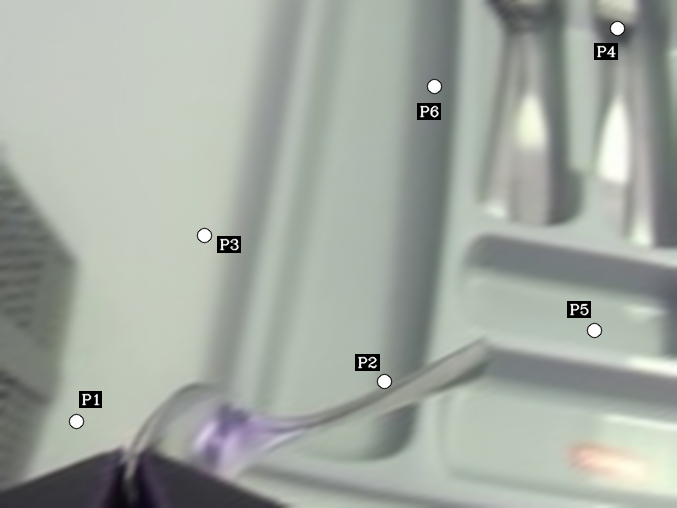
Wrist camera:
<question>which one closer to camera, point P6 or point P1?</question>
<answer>point P1</answer>
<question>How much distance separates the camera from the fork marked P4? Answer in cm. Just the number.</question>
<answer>43.8</answer>
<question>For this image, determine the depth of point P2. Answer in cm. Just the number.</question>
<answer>36.5</answer>
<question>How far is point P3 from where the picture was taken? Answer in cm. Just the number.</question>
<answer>39.9</answer>
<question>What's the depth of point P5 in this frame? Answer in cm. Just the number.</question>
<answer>36.5</answer>
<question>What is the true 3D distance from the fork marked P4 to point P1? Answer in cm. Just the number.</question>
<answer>38.3</answer>
